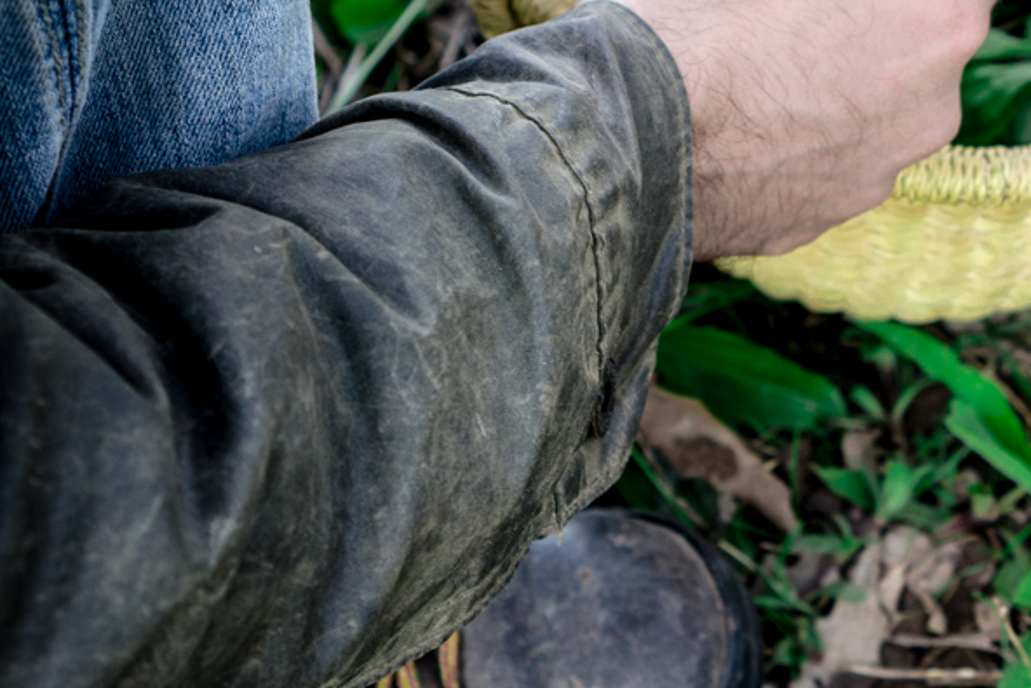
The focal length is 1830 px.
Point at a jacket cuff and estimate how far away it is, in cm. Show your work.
Pixel: (619, 190)
Edges: (582, 2), (615, 479)
Size in pixels = √((615 − 582)² + (479 − 2)²) = 478 px
Actual size ≈ 10.3 cm
Distance from the camera = focal length × actual size ÷ size in pixels = 1830 × 10.3 ÷ 478 = 39.4 cm
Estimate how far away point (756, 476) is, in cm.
56.6
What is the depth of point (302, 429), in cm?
32.5
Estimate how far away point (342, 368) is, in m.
0.337
